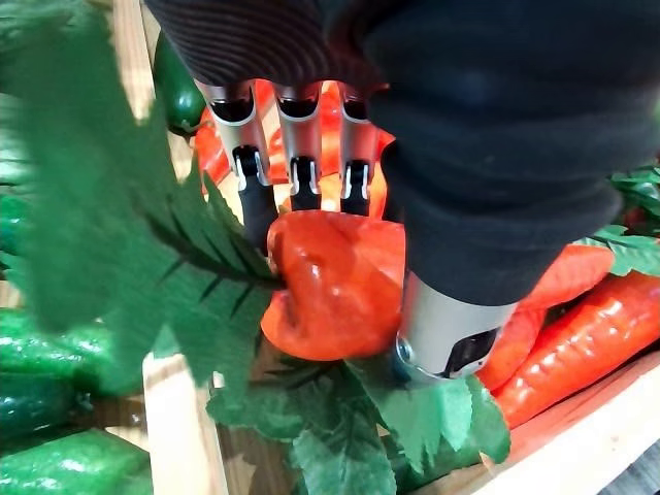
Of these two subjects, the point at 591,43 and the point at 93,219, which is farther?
the point at 93,219

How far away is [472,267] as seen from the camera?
6.3cm

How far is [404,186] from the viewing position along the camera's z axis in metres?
0.061

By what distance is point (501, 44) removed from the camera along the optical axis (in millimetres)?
40

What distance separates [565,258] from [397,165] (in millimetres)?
101

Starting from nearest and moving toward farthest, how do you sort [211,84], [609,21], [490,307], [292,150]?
[609,21], [490,307], [211,84], [292,150]

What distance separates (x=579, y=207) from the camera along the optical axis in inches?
2.05

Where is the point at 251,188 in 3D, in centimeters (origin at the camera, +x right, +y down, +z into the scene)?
(-3.6, -2.9, 12.8)

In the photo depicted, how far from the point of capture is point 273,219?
0.131 m

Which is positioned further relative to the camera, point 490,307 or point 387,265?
point 387,265

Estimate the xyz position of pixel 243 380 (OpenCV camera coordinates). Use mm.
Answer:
(-32, 42, 106)

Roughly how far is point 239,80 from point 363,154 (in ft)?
0.178

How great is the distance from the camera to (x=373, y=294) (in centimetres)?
9.0

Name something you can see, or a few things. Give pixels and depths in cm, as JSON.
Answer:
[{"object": "red bell pepper", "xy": [330, 284], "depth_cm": 9.2}]

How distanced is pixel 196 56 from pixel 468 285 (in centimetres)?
8.4

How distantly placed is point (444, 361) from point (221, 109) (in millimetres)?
108

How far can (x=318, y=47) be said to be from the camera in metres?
0.072

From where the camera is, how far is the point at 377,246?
0.096m
